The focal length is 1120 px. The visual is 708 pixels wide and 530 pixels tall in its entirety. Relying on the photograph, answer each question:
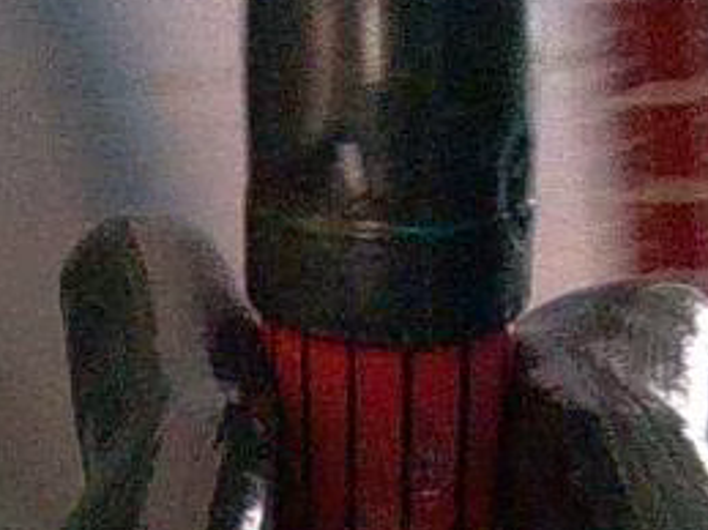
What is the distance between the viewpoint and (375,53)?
0.249 feet

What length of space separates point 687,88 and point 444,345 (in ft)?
1.509

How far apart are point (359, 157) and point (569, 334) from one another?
25 millimetres

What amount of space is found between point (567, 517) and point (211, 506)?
24 mm

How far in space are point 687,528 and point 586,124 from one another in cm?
49.7

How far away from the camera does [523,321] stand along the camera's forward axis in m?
0.096

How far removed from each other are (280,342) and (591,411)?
0.024 metres

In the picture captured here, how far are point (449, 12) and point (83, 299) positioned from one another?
0.046 meters

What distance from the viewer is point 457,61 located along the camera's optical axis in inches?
3.02

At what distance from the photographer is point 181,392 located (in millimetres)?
82

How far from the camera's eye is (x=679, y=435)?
0.075 m

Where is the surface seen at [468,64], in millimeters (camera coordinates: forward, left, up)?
(77, -8, 14)

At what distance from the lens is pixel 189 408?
80mm

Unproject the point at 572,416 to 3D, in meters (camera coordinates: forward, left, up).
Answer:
(0.079, -0.015, -0.011)

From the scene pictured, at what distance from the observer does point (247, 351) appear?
90 mm

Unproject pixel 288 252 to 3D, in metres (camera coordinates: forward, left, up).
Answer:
(0.084, 0.005, 0.001)

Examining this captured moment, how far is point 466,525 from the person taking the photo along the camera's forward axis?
91 mm

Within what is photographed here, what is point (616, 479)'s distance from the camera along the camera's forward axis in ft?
0.236
